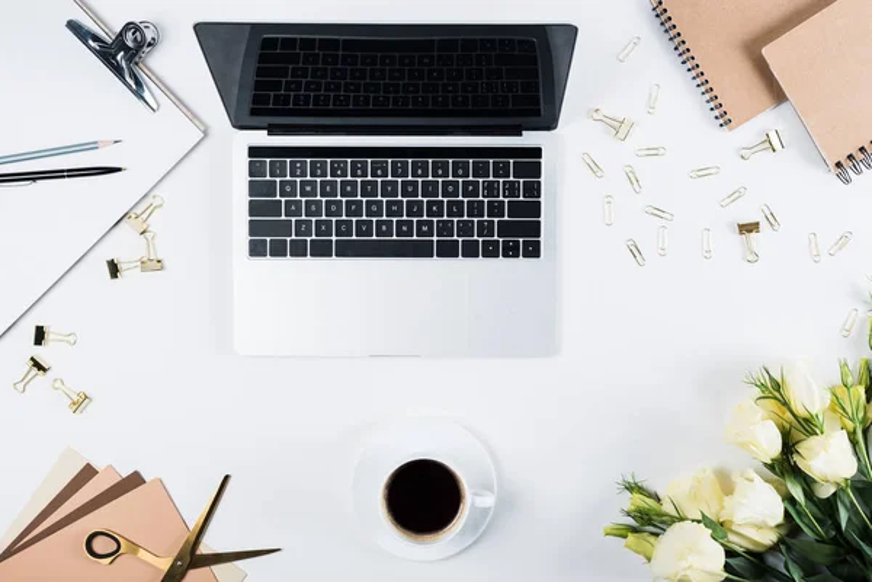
How wide is the white coffee cup from the gripper's point of view (cm)? No need to be exact.
Answer: Around 8 centimetres across.
How far would I have to move to get from the laptop screen seen at (x=388, y=73) to the laptop keyboard seen at (x=394, y=202) in a straight line (cm)? No need to be exact.
Answer: Somewhere around 11 centimetres.
How big is the laptop screen seen at (x=388, y=73) along its longest side (cm)? No need to be exact.
Answer: It's about 31 centimetres long.
camera to the white saucer distance pls
Report lengths in cm. No need to be exact.
Answer: 93 centimetres from the camera.
